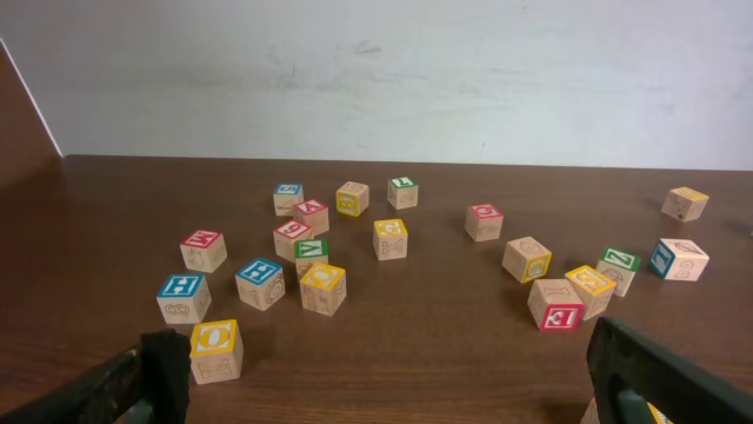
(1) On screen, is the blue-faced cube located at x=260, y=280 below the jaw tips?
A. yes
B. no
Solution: B.
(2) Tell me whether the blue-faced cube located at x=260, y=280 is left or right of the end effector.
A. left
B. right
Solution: A.
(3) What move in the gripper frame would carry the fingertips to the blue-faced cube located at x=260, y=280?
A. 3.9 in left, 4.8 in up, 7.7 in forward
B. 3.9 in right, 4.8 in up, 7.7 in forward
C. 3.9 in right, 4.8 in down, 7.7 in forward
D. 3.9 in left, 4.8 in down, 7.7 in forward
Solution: D.
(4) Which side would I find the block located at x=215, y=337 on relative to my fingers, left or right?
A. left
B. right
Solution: A.
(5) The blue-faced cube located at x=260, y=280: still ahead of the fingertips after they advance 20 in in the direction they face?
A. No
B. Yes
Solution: A.
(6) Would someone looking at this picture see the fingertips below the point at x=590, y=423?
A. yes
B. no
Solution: B.
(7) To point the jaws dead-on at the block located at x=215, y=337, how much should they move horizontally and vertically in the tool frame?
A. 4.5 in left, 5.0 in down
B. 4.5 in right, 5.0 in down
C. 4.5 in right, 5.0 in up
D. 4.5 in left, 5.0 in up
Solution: A.
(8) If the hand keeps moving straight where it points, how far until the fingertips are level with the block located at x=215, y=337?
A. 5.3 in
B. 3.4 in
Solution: A.
